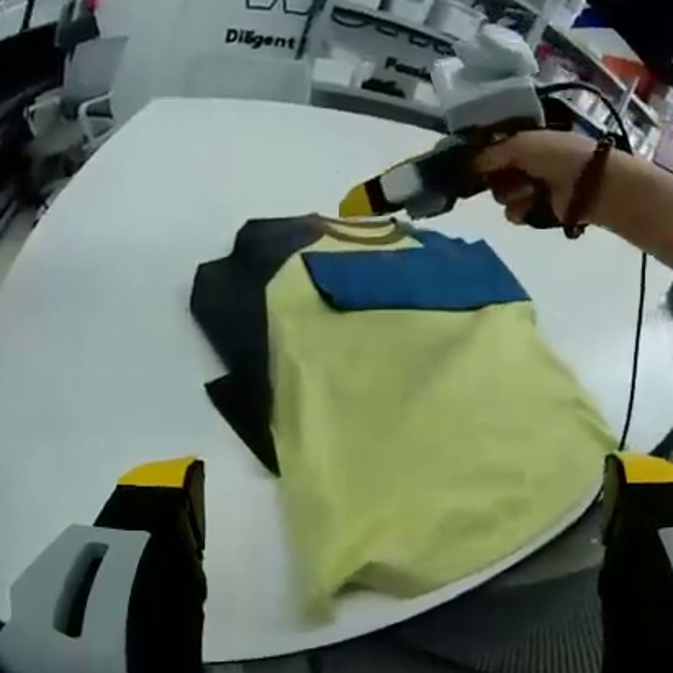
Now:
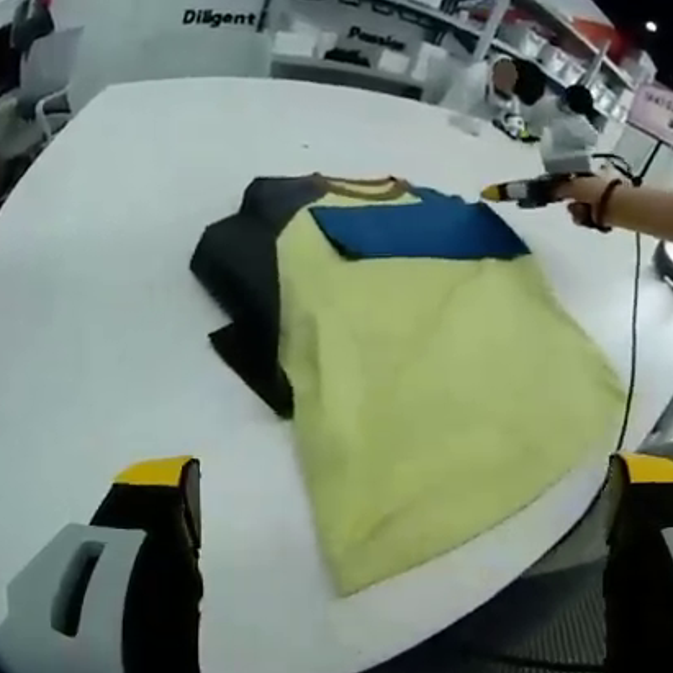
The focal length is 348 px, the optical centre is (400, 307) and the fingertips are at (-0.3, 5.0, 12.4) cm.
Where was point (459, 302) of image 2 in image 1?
[449, 354]
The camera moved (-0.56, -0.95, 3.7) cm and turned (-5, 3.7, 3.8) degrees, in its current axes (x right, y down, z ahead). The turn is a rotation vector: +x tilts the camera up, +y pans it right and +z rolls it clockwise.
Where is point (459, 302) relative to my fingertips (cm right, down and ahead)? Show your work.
Match in image 1: (449, 354)
Lens distortion: too large to triangulate
Depth ~ 33.6 cm
Right of the camera ~ 5.8 cm
Down from the camera ~ -0.6 cm
From the fingertips = (right, down, depth) - fingertips = (5.8, -0.6, 33.6) - (-0.3, 5.0, 12.4) = (6.1, -5.6, 21.2) cm
Between the fingers? no
